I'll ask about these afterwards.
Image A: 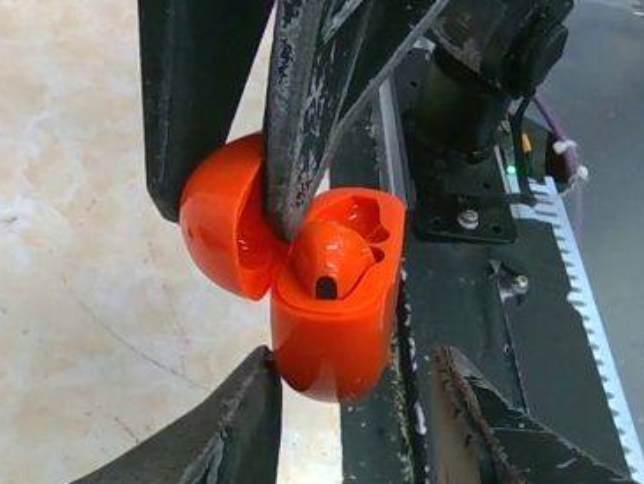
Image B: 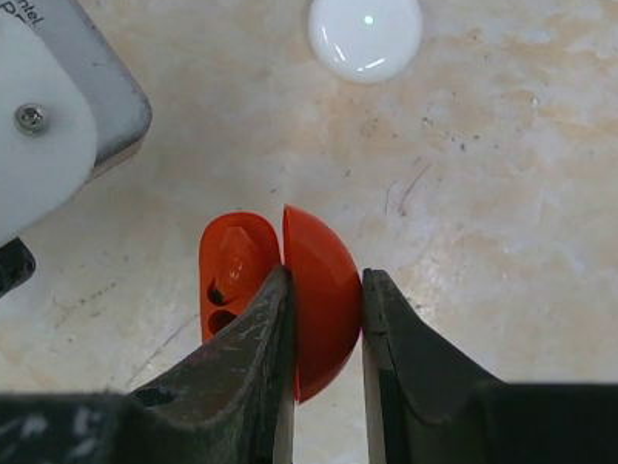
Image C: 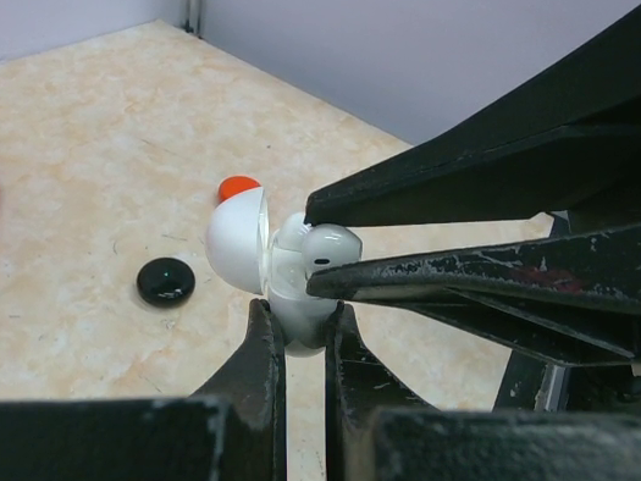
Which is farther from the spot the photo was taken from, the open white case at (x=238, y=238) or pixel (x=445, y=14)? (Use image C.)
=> Pixel (x=445, y=14)
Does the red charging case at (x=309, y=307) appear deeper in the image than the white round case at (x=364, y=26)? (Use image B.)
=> No
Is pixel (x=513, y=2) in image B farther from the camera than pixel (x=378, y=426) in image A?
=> No
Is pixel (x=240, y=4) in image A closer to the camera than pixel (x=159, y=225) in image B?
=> Yes
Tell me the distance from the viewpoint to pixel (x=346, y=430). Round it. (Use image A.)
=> 0.35 m
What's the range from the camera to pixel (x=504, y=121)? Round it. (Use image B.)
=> 0.27 m
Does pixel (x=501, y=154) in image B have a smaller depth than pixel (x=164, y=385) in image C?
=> Yes
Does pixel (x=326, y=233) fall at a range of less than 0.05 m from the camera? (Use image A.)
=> No
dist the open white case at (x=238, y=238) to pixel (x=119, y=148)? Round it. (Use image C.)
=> 0.47 m
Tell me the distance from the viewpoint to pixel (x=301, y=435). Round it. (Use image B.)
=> 0.28 m
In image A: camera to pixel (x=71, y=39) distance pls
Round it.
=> 0.49 m
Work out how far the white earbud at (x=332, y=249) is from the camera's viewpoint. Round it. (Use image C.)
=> 0.13 m
